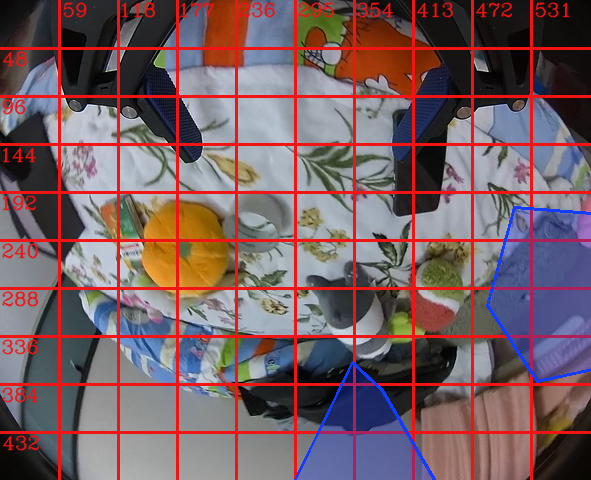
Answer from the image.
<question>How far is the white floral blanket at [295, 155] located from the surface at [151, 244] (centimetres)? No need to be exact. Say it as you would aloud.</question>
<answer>Twenty-five centimetres</answer>
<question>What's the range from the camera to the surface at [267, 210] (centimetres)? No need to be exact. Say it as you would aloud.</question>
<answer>Thirty centimetres</answer>
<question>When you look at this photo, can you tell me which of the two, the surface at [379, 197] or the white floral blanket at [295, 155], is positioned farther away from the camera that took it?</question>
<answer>The surface at [379, 197]</answer>
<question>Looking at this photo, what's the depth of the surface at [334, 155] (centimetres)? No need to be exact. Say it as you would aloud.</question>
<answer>Twenty-seven centimetres</answer>
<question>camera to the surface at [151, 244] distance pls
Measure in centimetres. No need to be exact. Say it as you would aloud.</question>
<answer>Twenty-nine centimetres</answer>
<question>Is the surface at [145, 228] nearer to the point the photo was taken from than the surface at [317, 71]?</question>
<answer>No</answer>
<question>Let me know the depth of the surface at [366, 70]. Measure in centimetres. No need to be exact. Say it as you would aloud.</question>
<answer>Twenty centimetres</answer>
